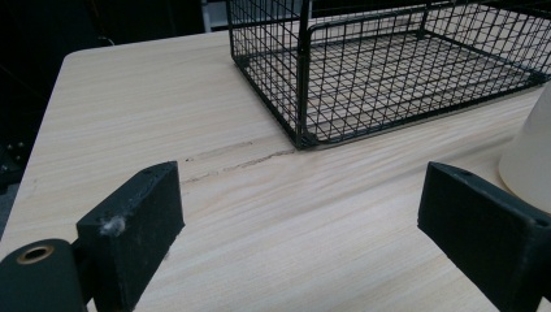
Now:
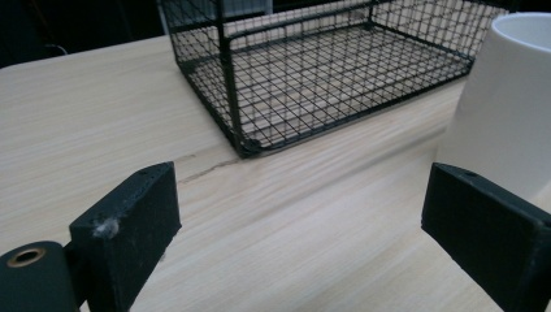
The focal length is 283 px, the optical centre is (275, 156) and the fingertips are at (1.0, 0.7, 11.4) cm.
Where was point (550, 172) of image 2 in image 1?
out of view
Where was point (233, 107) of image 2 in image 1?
[301, 97]
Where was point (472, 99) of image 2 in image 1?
[543, 113]
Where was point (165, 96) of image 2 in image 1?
[222, 86]
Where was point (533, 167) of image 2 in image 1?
out of view
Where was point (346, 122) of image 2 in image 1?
[402, 124]
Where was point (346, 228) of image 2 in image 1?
[405, 225]
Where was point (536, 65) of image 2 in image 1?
out of view
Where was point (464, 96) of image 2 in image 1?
[536, 109]
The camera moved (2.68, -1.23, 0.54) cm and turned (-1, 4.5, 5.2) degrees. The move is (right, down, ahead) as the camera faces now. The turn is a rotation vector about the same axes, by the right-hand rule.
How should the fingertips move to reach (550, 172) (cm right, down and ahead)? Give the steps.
In image 1: out of view, so can't triangulate
Estimated depth ≈ 16.4 cm
Right of the camera ≈ 16.1 cm
Down from the camera ≈ 0.9 cm
Offset = (right, down, depth) - fingertips = (16.1, 0.9, 16.4) - (1.0, 0.7, 11.4) = (15.1, 0.2, 5.0) cm
Would closing now pinch that exact spot? no
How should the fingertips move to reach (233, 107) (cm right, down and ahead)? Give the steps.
In image 1: (301, 97)
Lens distortion: small
Without the rotation = (301, 97) rotated by (1, -4.5, -5.2) degrees = (273, 91)
Disparity in x = 273 - 233 = 40 px
Pixels from centre = 273 - 275 = -2 px
Depth = (focal length × move right - pixels from centre × move ahead) / disparity = (283 × 2.68 - (-2) × 0.54) / 40 = (758.44 - (-1.08)) / 40 = 759.52 / 40 = 19.0 cm
Right of the camera = (x - centre x) × depth / focal length = (233 - 275) × 19.0 / 283 = -2.8 cm
Down from the camera = (y - centre y) × depth / focal length = (107 - 156) × 19.0 / 283 = -3.3 cm
Offset = (right, down, depth) - fingertips = (-2.8, -3.3, 19.0) - (1.0, 0.7, 11.4) = (-3.8, -4.0, 7.6) cm
Would closing now pinch that exact spot? no
